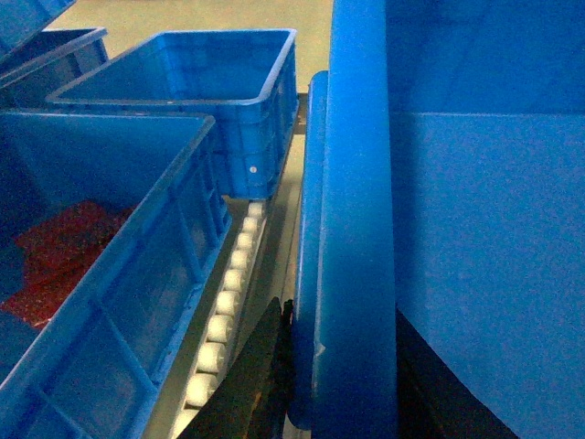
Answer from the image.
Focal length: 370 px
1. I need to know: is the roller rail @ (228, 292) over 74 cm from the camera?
no
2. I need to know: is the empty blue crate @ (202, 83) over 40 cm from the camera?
yes
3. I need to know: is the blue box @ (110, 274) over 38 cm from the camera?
no
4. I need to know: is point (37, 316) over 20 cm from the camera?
yes
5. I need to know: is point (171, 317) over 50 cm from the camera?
no
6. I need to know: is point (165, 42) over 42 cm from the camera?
yes
